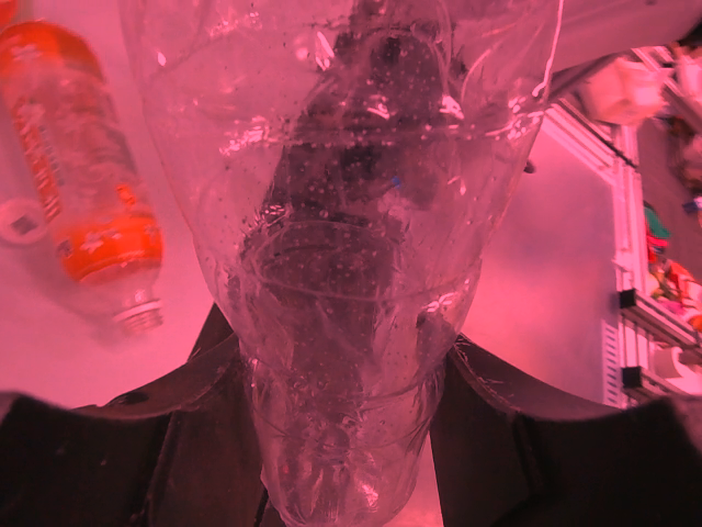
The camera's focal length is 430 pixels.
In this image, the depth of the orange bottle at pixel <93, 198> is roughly 26.9 cm.
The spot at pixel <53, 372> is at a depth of 28.0 cm.
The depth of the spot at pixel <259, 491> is 10.9 cm.
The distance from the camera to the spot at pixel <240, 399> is 9.2 cm.
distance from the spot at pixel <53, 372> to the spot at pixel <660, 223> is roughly 314.6 cm
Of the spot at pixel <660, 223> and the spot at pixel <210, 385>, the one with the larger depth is the spot at pixel <660, 223>.
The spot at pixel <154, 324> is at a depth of 28.9 cm.
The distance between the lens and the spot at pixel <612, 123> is 82.2 cm.
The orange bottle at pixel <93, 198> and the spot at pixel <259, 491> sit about 23.6 cm from each other.
